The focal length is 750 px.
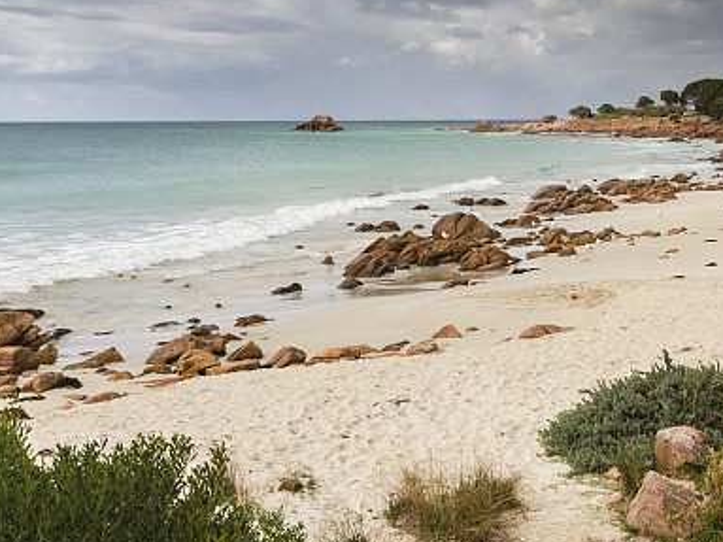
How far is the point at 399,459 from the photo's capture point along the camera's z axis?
310 inches

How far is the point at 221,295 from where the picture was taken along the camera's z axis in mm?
19026

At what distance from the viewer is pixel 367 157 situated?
2812 inches

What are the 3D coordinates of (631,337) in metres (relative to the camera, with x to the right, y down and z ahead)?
(4.30, 1.05, 11.56)

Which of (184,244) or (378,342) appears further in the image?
(184,244)

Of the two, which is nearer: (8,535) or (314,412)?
(8,535)

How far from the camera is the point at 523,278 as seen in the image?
60.9ft

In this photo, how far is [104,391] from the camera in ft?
39.9

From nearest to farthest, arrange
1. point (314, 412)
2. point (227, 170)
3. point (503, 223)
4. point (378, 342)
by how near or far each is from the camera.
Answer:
point (314, 412), point (378, 342), point (503, 223), point (227, 170)

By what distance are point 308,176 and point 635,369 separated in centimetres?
4392

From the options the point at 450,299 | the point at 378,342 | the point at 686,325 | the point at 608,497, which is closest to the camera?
the point at 608,497

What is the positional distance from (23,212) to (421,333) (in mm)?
25955

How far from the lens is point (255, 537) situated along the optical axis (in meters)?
3.77

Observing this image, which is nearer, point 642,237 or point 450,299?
point 450,299

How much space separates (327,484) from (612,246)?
54.7ft

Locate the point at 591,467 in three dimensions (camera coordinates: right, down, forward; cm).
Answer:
(220, 185, 704)

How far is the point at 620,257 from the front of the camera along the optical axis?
65.4ft

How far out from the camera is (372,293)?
18.6 meters

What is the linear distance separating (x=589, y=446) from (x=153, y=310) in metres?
12.7

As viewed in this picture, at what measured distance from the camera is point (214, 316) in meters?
17.0

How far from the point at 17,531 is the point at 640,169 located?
51361 mm

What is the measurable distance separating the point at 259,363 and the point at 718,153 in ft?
187

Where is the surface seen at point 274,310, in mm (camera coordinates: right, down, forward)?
(-1900, 861, 17351)
